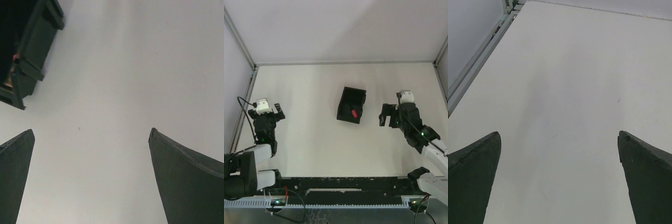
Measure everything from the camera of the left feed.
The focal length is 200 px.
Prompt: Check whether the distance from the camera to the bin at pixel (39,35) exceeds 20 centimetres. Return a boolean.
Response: True

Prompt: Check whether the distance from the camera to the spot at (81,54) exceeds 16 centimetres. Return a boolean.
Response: True

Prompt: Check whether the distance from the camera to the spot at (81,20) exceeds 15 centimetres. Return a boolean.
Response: True

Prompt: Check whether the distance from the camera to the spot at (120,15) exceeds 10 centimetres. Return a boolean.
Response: True

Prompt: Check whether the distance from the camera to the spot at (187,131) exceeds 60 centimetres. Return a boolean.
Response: False

